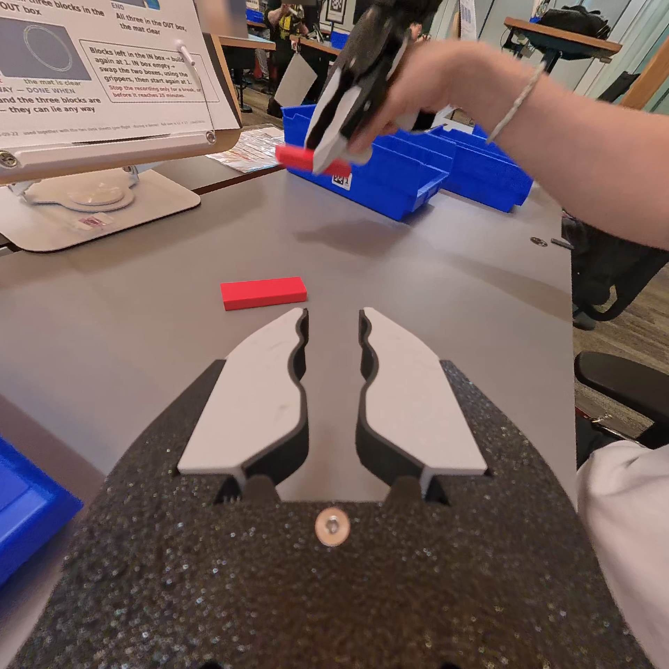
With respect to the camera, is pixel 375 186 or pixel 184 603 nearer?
pixel 184 603

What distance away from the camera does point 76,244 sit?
32.5cm

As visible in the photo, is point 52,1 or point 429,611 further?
point 52,1

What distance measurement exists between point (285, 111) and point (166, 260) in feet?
1.25

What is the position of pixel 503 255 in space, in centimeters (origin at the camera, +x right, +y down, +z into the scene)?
(30.2, -14.1, 50.2)

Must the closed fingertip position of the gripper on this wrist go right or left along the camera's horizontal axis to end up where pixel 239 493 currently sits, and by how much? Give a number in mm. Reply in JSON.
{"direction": "left", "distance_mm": 22}

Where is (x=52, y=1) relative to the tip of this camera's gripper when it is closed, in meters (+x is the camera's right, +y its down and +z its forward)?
(-0.237, -0.270, 0.094)

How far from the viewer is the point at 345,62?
29.5 centimetres

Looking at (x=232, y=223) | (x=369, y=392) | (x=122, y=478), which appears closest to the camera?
(x=122, y=478)

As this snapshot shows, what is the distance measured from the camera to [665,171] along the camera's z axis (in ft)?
0.83

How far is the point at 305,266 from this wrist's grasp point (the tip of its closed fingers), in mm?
252

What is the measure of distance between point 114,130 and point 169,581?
0.38 meters

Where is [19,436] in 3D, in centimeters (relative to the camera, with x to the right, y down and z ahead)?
(-21.4, 6.9, 19.1)

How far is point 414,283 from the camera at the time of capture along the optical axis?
39.8 centimetres

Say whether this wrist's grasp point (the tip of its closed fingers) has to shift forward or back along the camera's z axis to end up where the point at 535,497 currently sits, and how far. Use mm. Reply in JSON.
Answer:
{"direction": "back", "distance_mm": 86}

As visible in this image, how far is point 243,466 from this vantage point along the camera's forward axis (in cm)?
6.2

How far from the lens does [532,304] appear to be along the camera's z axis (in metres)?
0.41

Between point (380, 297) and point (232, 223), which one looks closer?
point (380, 297)

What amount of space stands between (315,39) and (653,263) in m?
3.51

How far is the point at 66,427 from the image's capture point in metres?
0.20

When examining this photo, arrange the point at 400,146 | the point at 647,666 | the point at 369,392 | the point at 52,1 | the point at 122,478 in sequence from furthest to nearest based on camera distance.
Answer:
the point at 400,146 > the point at 52,1 > the point at 369,392 > the point at 122,478 > the point at 647,666

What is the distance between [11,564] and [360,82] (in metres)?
0.42

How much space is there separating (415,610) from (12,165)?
368 mm

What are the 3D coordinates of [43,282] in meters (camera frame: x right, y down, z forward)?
(-0.291, -0.052, 0.281)

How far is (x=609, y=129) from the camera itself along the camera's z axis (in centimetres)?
25.9

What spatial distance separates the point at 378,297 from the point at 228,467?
1.049 feet

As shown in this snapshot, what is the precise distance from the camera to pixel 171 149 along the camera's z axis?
312 mm
